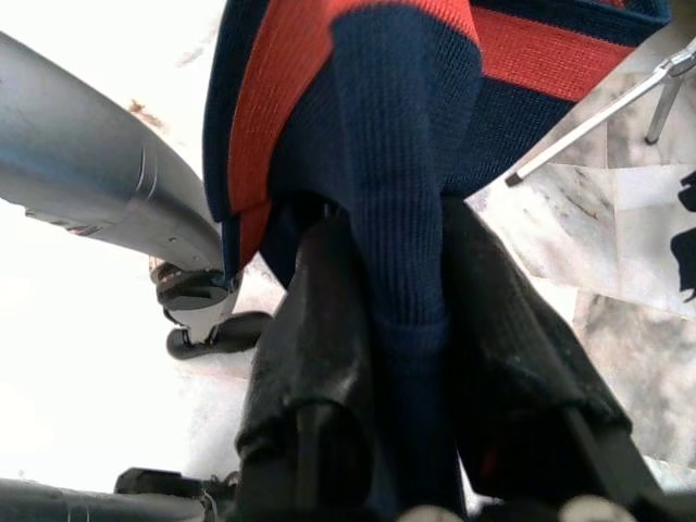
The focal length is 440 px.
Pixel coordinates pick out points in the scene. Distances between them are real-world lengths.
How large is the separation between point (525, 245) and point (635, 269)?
23.9 centimetres

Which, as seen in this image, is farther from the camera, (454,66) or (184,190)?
(184,190)

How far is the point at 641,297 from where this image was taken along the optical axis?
89.5cm

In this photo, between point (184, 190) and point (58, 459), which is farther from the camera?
point (58, 459)

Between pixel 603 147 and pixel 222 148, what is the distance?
1.14 meters

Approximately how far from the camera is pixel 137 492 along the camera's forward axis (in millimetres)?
383

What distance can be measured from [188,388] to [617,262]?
2.870 feet

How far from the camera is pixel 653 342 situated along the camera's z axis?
34.09 inches

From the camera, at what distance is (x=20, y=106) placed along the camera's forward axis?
0.22 meters

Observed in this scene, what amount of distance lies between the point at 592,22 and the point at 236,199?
85mm

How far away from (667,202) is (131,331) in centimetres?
114.4

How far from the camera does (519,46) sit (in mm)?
74

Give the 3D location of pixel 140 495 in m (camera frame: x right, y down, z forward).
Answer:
(-0.171, 0.195, 0.356)

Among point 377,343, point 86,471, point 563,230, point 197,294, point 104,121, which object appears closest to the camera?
point 377,343

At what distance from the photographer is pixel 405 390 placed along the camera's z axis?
0.202 ft

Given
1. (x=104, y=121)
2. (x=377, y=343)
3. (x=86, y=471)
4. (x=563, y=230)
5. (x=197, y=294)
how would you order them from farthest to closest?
(x=563, y=230) > (x=86, y=471) > (x=197, y=294) > (x=104, y=121) > (x=377, y=343)

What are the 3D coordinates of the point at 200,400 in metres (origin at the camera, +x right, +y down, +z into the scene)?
(-0.246, 0.236, 0.718)

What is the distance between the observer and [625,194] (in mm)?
980

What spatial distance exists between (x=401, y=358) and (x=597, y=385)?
0.03 m

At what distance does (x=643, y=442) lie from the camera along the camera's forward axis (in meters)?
0.79

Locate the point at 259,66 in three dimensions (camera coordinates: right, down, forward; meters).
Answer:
(-0.017, -0.036, 0.082)

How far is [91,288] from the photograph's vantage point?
77.8 centimetres
